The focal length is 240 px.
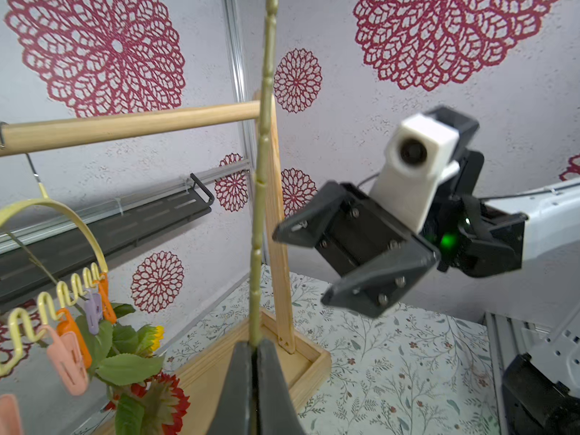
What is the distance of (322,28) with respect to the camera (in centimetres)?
69.5

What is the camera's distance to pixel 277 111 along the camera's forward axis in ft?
2.790

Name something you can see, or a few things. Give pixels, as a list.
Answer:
- clothes hanger [37,202]

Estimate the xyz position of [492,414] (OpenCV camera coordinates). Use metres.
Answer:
(0.377, 0.346, 0.515)

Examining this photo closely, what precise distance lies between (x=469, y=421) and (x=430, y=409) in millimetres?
61

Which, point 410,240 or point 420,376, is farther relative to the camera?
point 420,376

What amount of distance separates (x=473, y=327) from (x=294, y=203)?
0.608 metres

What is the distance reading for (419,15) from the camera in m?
0.593

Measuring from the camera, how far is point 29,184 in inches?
15.89

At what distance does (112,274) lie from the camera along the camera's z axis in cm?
56.0

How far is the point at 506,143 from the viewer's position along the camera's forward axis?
1.982 ft

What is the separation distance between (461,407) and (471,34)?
714 mm

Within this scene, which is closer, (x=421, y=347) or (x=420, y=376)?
(x=420, y=376)

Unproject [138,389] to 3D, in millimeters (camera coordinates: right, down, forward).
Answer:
(-224, 238, 335)

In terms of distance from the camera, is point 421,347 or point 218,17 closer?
point 421,347

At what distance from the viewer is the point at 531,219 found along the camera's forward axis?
26.9 cm

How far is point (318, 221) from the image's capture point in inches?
8.29

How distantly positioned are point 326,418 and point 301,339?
156 mm
